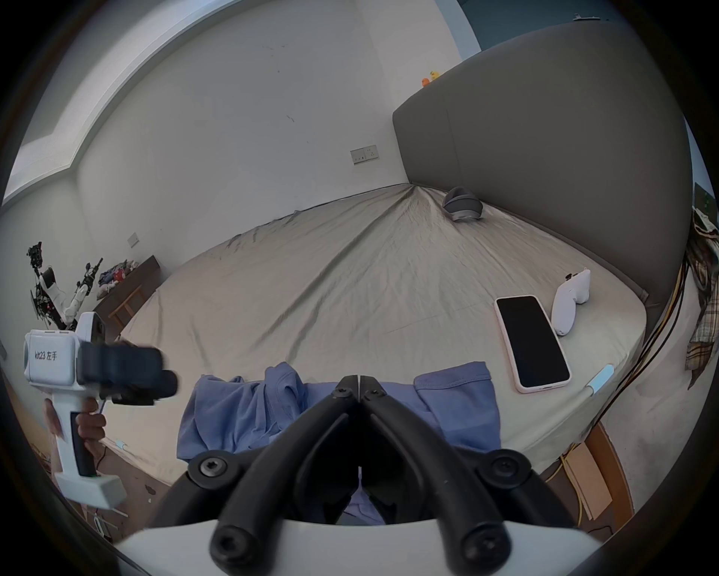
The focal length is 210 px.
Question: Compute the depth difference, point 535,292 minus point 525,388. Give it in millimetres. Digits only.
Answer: 105

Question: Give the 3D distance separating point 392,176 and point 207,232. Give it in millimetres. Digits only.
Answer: 1465

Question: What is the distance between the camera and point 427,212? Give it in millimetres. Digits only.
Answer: 696

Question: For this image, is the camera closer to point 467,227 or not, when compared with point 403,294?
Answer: no

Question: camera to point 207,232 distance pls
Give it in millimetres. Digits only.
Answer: 1361

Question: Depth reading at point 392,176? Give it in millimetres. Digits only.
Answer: 1353

